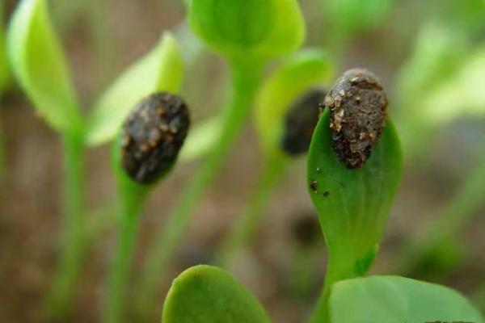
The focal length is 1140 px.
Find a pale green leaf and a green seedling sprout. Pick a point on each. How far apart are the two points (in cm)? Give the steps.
Pale green leaf: pixel (136, 89), depth: about 7.9 cm
Green seedling sprout: pixel (353, 176), depth: about 6.6 cm
Gap across the image: about 1.5 cm
Depth gap = 7.9 - 6.6 = 1.3 cm
Straight-line distance = sqrt(gap across the image^2 + depth gap^2) = sqrt(1.5^2 + 1.3^2) = 2.0 cm
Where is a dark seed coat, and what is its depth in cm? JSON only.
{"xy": [356, 115], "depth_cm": 6.3}
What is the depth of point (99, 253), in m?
0.11
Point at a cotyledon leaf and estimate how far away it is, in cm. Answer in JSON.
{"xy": [353, 190], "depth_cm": 6.6}
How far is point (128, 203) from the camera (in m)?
0.08
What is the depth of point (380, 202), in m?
0.07
